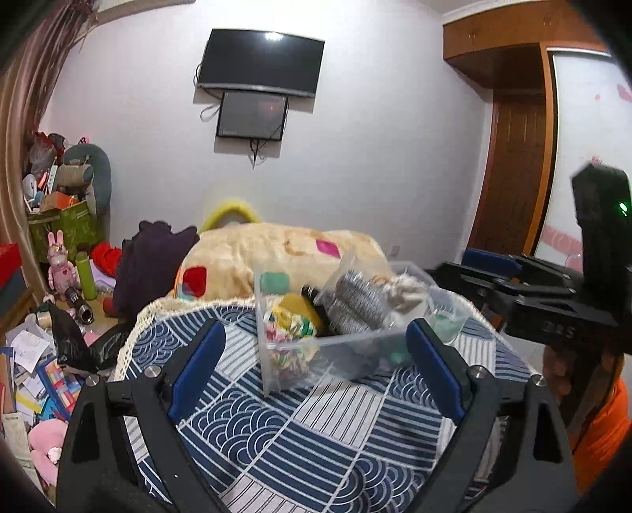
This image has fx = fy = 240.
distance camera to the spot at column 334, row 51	118.9 cm
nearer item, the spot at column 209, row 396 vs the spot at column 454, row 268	the spot at column 454, row 268
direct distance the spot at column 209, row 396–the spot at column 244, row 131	137.2 cm
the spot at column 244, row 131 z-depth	122.6 cm
